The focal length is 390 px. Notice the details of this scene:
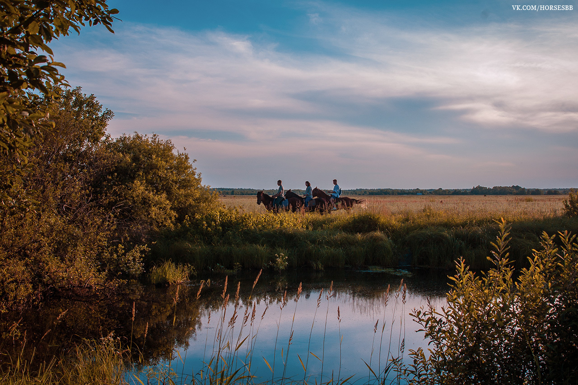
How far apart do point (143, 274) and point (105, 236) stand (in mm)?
1701

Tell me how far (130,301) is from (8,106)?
630 centimetres

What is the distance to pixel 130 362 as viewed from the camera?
4.61 metres

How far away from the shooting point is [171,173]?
11.8m

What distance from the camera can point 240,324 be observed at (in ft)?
21.0

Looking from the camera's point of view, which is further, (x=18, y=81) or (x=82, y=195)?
(x=82, y=195)

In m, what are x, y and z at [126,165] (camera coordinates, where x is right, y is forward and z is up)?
(-4.47, 10.84, 0.73)

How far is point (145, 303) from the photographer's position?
7.62 metres

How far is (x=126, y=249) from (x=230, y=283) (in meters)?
2.91

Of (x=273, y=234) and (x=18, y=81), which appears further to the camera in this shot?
(x=273, y=234)

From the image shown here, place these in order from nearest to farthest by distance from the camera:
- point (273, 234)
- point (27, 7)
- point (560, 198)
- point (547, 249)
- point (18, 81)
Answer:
point (18, 81) < point (27, 7) < point (547, 249) < point (273, 234) < point (560, 198)

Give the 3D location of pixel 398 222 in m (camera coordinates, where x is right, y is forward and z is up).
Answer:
(3.79, 13.71, -1.04)

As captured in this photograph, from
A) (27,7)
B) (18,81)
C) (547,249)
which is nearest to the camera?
(18,81)

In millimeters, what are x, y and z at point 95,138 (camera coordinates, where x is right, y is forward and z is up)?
(-5072, 10320, 1405)

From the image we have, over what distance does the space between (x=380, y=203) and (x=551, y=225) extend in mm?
7009

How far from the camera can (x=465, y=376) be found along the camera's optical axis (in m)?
3.29

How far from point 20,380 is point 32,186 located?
14.3 feet

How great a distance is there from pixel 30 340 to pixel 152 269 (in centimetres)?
415

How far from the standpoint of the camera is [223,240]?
468 inches

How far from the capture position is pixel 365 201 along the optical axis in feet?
65.3

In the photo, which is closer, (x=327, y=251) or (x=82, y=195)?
(x=82, y=195)

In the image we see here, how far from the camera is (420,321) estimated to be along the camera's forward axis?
3.45m

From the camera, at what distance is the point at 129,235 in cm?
1023
